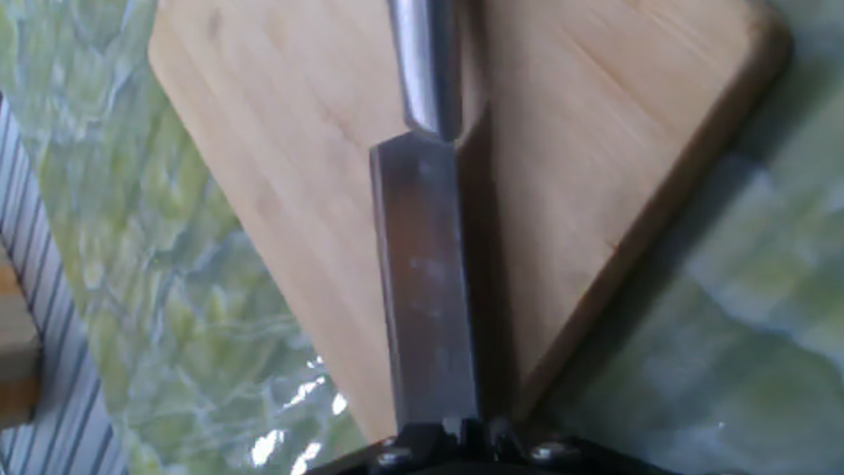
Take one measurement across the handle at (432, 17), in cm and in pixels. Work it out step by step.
True size ≈ 1.9 cm
Endpoints: (390, 19), (456, 17)
Size in pixels = √((456 − 390)² + (19 − 17)²) = 66 px
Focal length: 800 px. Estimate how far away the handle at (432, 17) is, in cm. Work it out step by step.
Distance from the camera = focal length × true size ÷ size in pixels = 800 × 1.9 ÷ 66 = 23.0 cm
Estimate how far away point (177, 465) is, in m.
0.544
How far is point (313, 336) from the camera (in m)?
0.372
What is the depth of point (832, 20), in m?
0.207
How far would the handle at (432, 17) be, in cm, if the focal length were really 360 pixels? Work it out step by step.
Distance from the camera = focal length × true size ÷ size in pixels = 360 × 1.9 ÷ 66 = 10.4 cm
